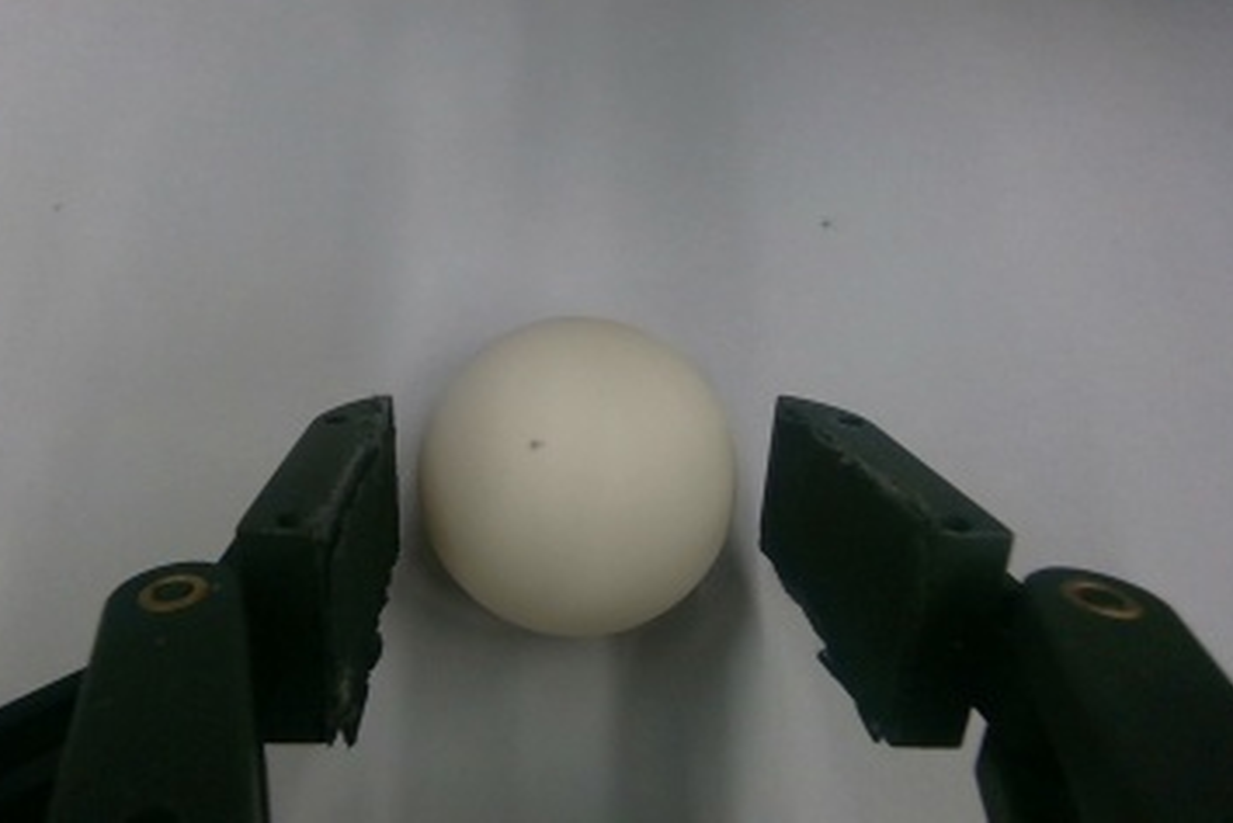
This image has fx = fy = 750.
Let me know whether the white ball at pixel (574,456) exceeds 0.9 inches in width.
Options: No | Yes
Yes

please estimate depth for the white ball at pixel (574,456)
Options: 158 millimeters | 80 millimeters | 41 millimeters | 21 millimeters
80 millimeters

